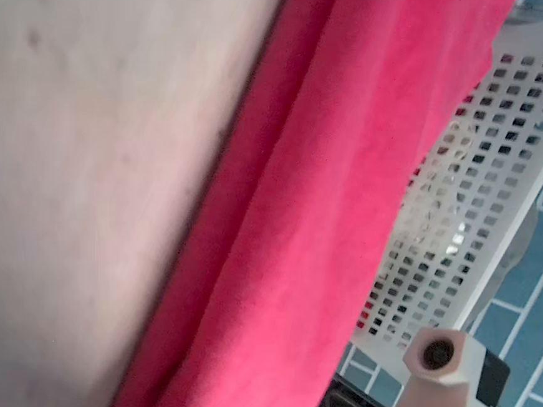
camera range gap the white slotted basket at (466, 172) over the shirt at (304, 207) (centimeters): 39
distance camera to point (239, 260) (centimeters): 7
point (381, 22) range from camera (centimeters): 7
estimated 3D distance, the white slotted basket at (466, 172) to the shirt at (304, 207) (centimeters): 42
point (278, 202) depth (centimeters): 7
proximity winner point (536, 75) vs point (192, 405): point (192, 405)
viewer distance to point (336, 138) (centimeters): 7
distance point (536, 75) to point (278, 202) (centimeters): 44
